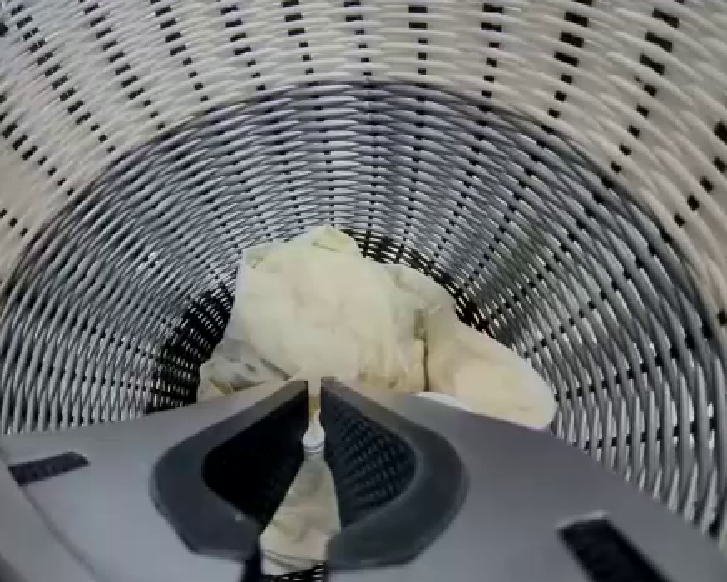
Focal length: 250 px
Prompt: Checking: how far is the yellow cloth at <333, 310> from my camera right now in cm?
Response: 18.3 cm

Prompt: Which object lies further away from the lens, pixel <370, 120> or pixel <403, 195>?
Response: pixel <403, 195>

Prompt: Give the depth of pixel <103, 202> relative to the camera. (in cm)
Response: 10.9 cm

